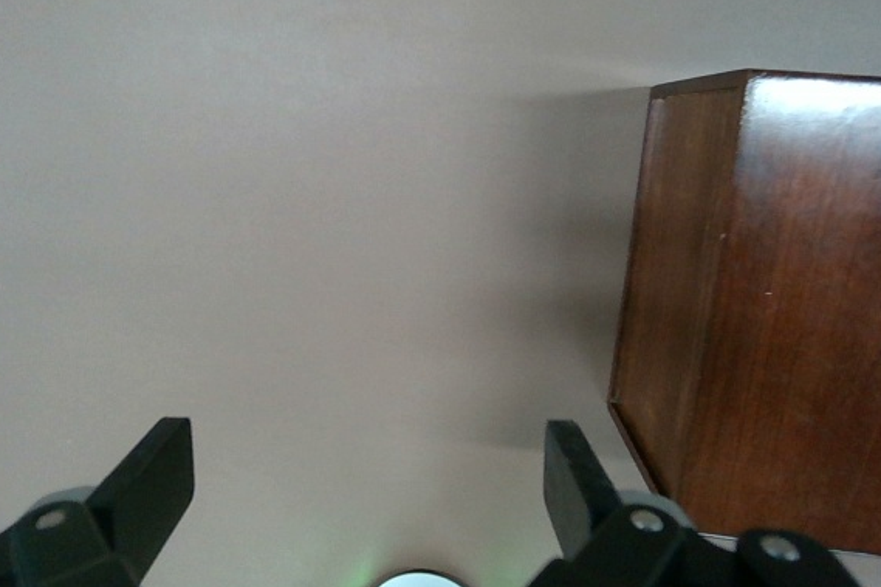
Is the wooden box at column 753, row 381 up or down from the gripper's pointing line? The gripper should go down.
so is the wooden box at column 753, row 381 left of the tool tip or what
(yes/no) no
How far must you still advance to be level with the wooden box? Still 25.8 centimeters.
